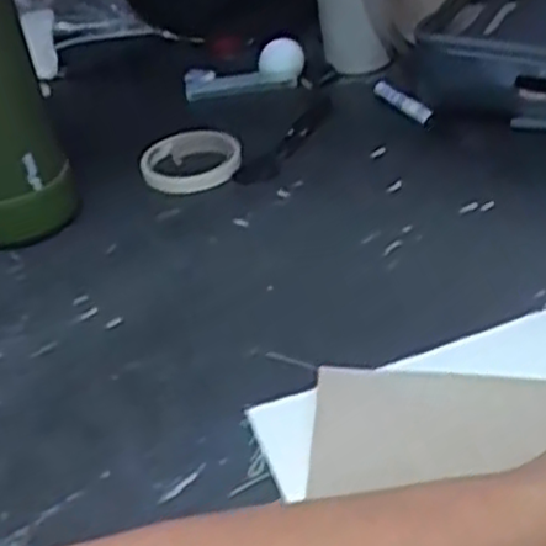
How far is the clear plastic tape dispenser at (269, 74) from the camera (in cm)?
87.4
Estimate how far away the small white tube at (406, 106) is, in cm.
85.0
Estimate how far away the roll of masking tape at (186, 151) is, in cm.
74.7
